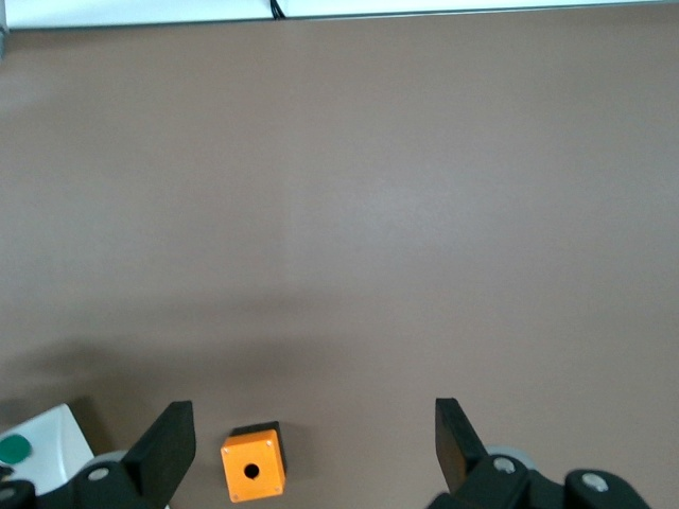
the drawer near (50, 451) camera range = 21.2in.
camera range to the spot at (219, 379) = 24.5in.
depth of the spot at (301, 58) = 23.8in.
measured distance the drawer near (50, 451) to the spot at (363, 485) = 17.3in.
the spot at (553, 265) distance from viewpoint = 24.3in.
